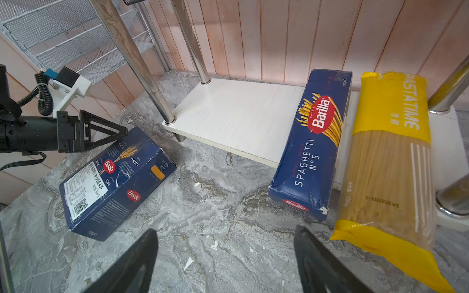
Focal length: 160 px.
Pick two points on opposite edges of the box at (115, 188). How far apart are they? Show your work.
Real span ≈ 15.0 cm
Edge pixels: (88, 162), (135, 208)
Span in the image = √((135 − 88)² + (208 − 162)²) = 66 px
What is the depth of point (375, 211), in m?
0.174
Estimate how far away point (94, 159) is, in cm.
37.7
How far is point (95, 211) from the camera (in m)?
0.293
